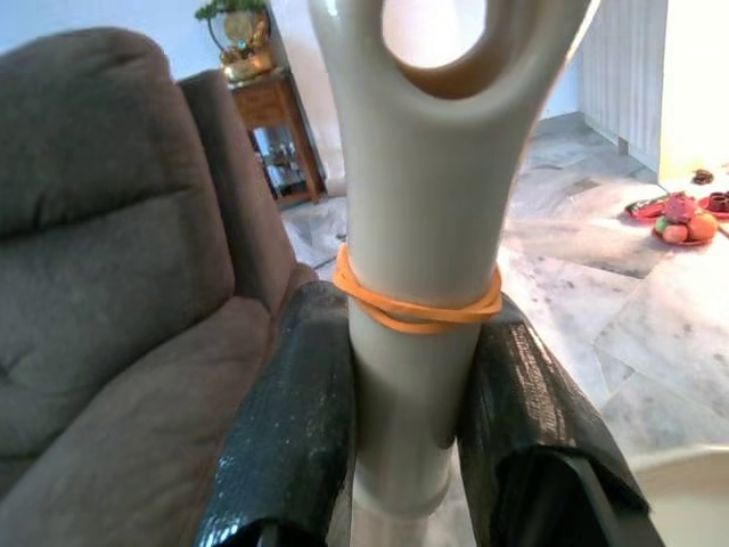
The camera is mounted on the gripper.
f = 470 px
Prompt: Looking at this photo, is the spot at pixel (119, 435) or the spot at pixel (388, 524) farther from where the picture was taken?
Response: the spot at pixel (119, 435)

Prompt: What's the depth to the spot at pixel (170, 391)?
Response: 534mm

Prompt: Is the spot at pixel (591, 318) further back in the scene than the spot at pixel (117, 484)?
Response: yes

